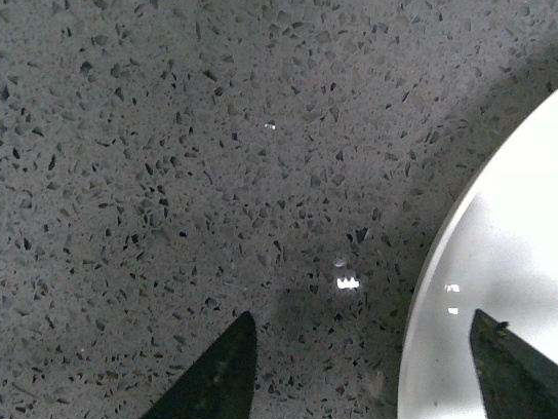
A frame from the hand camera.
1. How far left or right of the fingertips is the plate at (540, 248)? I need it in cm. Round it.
5 centimeters right
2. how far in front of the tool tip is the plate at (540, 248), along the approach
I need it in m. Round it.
0.02 meters
